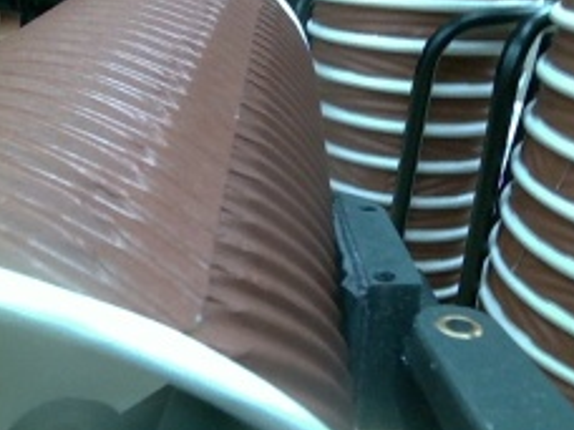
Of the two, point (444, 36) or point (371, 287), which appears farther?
point (444, 36)

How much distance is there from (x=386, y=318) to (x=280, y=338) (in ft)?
0.07

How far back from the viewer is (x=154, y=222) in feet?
0.20

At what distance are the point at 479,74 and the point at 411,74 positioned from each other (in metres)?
0.02

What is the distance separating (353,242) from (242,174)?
0.96 inches

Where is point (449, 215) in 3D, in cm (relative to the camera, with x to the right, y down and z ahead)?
(6.2, 0.0, 21.1)

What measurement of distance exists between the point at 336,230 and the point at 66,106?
4.8 cm

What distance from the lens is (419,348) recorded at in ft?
0.23

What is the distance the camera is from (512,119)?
162 mm

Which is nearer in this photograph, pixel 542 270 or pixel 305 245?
pixel 305 245

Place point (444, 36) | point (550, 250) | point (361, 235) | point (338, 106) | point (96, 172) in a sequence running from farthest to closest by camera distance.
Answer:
point (338, 106) → point (444, 36) → point (550, 250) → point (361, 235) → point (96, 172)

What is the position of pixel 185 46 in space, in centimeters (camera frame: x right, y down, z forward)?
(-1.8, -3.0, 9.5)

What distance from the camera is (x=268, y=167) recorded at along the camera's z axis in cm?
8.2

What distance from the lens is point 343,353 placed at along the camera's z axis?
0.250 feet

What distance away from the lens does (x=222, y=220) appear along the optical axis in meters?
0.07

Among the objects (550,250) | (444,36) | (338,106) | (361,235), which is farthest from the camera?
(338,106)

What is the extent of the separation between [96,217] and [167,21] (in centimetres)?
5.7

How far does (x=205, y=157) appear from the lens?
0.242 ft

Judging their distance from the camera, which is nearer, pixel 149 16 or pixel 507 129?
pixel 149 16

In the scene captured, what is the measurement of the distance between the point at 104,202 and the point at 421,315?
0.04 metres

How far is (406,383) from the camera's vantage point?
0.08m

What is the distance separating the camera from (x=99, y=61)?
0.266ft

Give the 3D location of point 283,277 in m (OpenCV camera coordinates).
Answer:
(-0.001, 0.008, 0.069)
